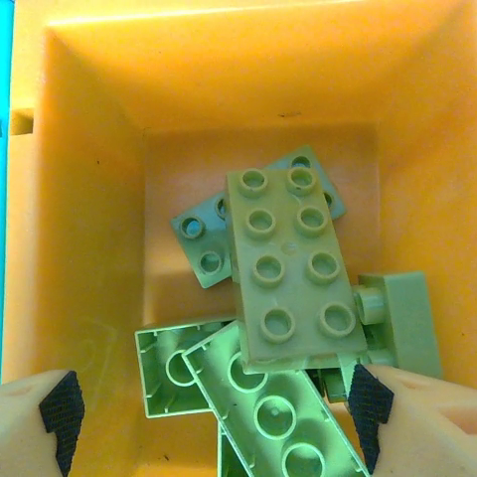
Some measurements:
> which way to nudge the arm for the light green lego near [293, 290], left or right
Right, that's it.
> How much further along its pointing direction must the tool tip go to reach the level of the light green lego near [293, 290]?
2.3cm.
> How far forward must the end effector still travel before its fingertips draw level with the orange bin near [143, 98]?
Approx. 7.7cm.
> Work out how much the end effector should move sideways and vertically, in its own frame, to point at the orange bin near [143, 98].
Shift 2.5cm left and 5.8cm up.
